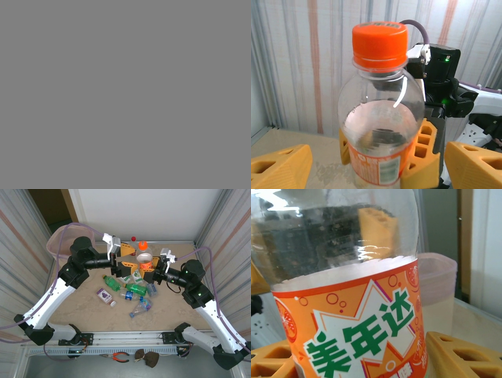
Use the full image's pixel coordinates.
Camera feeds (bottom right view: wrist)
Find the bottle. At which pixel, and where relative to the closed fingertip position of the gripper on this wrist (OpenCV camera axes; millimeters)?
[365,311], offset (-4, -24, -41)

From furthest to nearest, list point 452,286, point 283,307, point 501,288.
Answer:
1. point 501,288
2. point 452,286
3. point 283,307

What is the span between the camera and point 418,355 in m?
0.062

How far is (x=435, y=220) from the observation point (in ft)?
7.756

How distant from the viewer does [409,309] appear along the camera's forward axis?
6.1cm

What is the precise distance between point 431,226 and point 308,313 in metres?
2.726

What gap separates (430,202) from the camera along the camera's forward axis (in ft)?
7.533

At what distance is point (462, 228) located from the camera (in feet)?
2.360

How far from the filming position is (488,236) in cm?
63.3

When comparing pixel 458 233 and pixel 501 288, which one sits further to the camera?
pixel 458 233

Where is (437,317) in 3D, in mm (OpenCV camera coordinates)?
(208, 117, 521)

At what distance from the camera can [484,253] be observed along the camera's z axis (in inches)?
26.42

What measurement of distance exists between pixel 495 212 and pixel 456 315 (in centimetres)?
44.0

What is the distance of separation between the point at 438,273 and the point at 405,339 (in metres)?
0.432

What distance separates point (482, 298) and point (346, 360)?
2.952 ft

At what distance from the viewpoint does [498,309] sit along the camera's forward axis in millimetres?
707

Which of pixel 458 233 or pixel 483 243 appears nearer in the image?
pixel 483 243

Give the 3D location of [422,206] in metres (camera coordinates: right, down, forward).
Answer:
(0.247, -0.398, 0.807)
